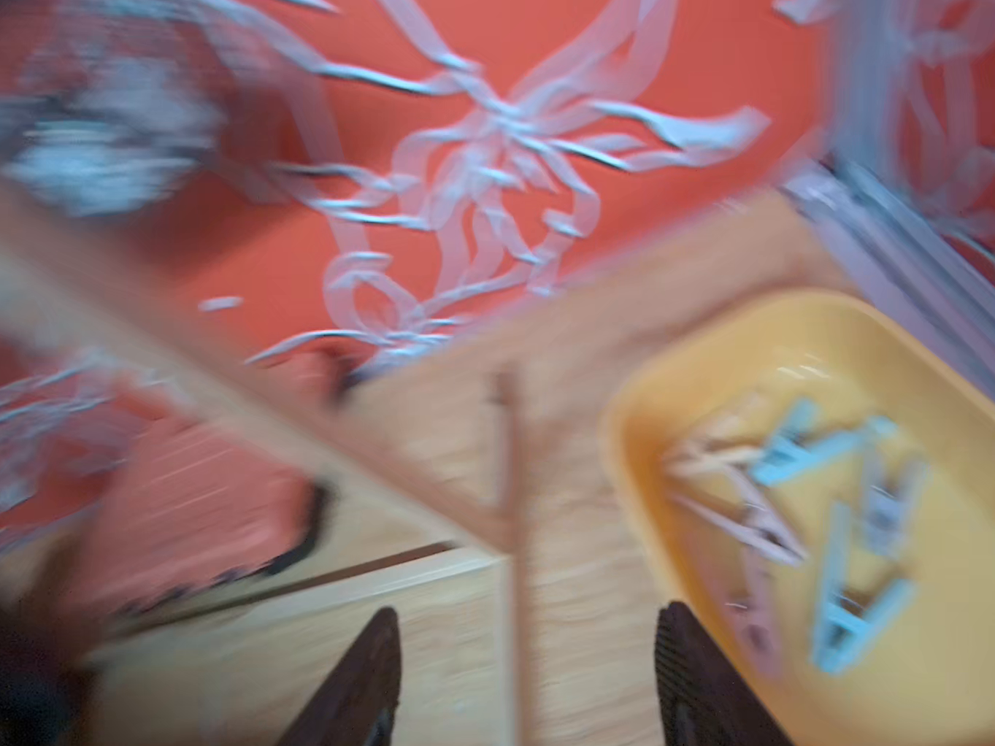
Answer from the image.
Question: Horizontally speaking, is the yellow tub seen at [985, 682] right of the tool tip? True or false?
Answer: true

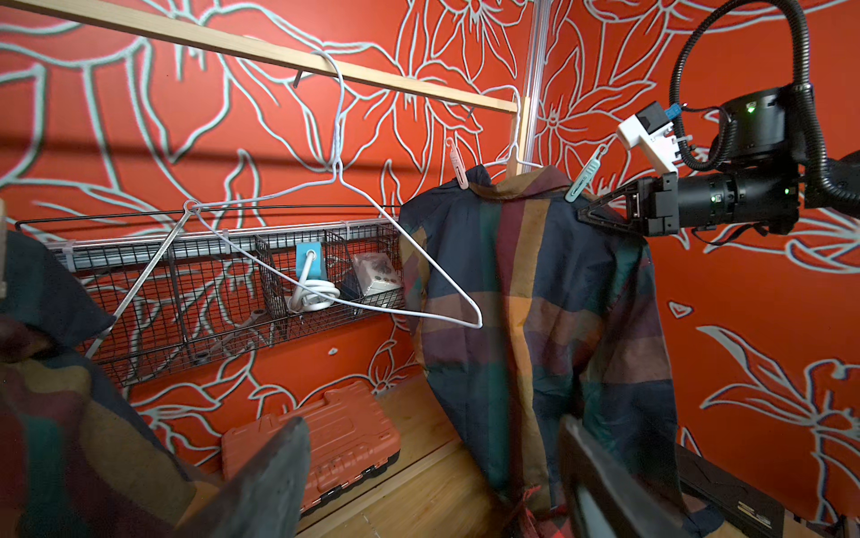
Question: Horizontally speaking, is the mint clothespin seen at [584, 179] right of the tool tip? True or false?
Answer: true

